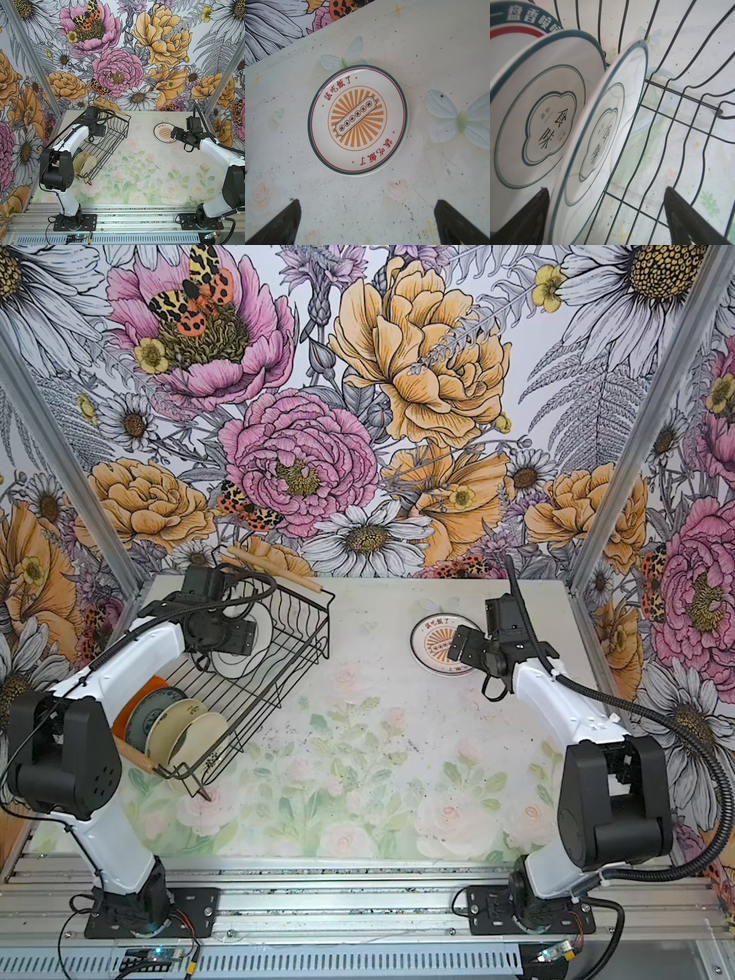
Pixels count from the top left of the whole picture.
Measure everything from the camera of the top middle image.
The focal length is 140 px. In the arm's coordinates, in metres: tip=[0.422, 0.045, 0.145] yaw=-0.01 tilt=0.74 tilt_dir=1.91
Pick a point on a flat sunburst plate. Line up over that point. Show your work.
Flat sunburst plate: pixel (358, 121)
Going straight down, the gripper lands at: (392, 181)
Gap right in the picture ≈ -0.053 m
Gap up in the picture ≈ 0.096 m
Picture right, in the arm's axes = (cos(yaw), sin(yaw)) = (cos(-0.01), sin(-0.01)) = (1.000, -0.010)
Picture up, in the arm's axes = (-sin(yaw), cos(yaw)) = (0.010, 1.000)
Move = gap right × picture right + gap up × picture up = -0.053 × (1.000, -0.010) + 0.096 × (0.010, 1.000) = (-0.052, 0.097) m
Goal = tip + move = (0.422, 0.045) + (-0.052, 0.097) = (0.370, 0.142) m
Distance to move = √((-0.052)² + 0.097²) = 0.110 m
Already lined up (within 0.02 m)? 0.110 ≥ 0.02, so no
